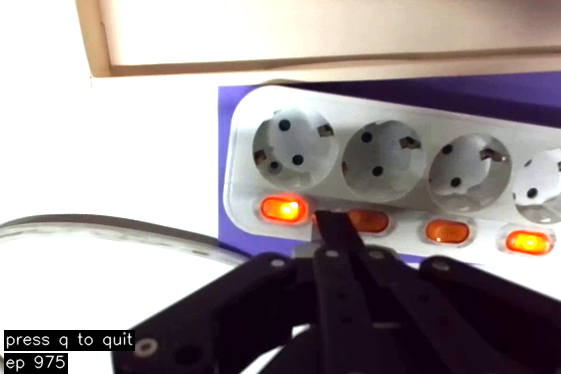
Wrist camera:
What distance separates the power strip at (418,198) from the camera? 191 millimetres
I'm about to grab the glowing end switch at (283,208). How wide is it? 14 millimetres
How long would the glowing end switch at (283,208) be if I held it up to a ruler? 24 millimetres
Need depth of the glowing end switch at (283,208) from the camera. 194 millimetres
